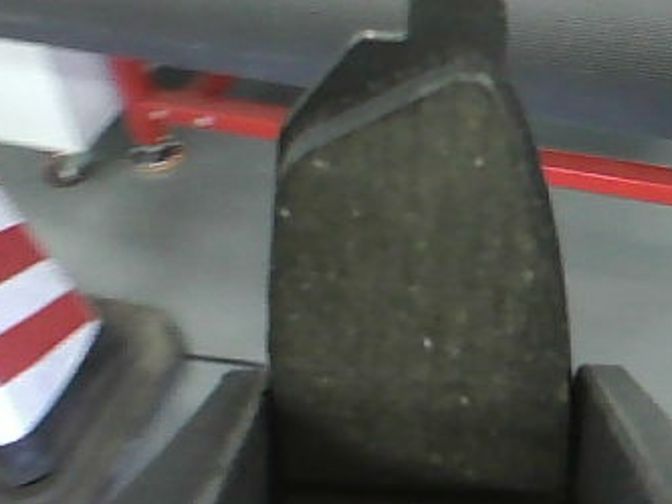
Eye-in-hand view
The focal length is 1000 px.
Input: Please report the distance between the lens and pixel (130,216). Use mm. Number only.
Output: 1856
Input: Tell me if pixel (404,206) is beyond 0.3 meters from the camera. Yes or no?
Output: no
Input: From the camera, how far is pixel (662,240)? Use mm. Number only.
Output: 1653
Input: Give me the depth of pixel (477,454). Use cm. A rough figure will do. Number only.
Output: 12
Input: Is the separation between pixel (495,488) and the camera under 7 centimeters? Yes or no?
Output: no
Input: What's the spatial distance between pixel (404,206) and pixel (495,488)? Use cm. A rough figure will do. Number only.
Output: 3
